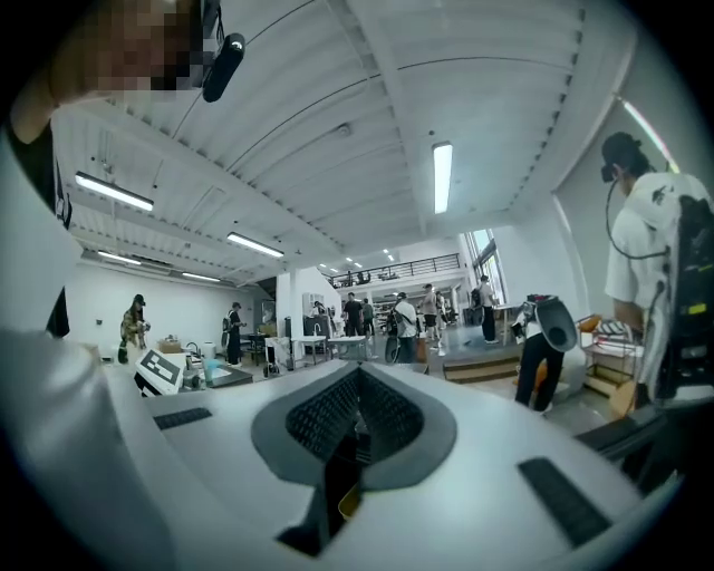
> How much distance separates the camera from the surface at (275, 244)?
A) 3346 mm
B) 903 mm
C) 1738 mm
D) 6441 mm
A
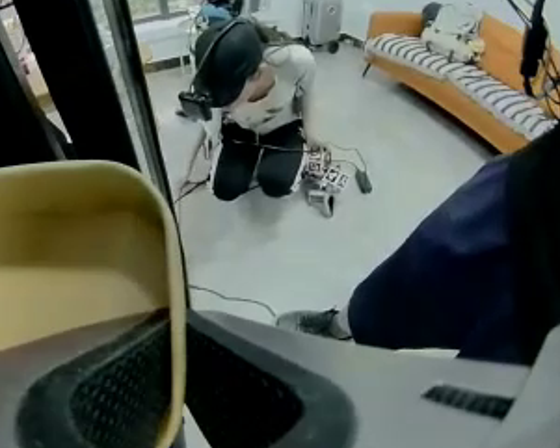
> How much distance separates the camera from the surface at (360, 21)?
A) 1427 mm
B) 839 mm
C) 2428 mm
C
